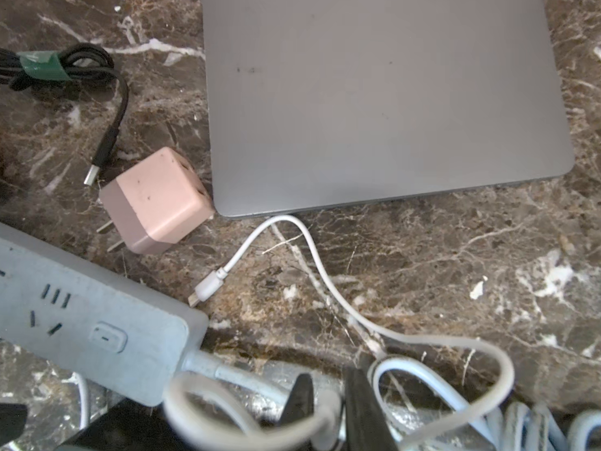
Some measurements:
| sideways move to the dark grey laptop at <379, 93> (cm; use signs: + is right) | 2.8 |
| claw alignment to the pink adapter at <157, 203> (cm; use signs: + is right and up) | (-9.6, 3.3) |
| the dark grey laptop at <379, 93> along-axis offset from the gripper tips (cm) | 12.0 |
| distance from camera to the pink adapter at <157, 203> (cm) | 14.9 |
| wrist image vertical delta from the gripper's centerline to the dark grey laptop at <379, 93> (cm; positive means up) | 8.3 |
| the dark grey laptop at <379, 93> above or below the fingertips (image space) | above |
